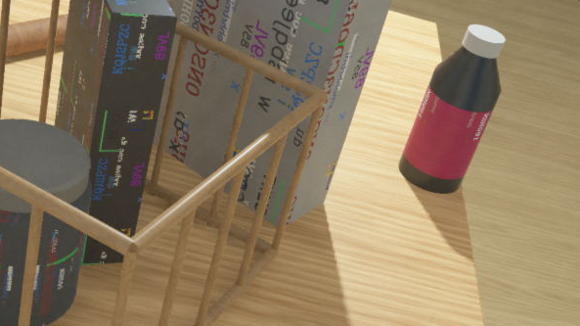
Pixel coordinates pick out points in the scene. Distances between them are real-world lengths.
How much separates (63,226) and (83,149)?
4.6 cm

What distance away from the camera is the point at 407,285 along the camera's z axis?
0.62m

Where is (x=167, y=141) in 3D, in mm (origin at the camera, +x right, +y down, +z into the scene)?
(-93, -16, 677)

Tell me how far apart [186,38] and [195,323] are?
0.586ft

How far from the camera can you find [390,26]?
1008 millimetres

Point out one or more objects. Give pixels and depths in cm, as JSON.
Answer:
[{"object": "box", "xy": [113, 81], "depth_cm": 48.5}, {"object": "bottle", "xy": [454, 114], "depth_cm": 69.4}, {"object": "jar", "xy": [7, 222], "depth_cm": 44.7}]

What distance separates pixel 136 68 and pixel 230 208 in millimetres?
92

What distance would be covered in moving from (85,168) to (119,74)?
0.181ft

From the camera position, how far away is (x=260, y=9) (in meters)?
0.59

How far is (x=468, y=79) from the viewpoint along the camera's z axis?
68.3 centimetres

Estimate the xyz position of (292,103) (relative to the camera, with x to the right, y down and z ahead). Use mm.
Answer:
(2, -40, 594)

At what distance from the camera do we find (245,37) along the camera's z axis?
60.1cm

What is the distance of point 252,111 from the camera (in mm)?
617

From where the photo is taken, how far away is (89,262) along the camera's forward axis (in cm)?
55.5

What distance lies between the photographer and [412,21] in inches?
40.93
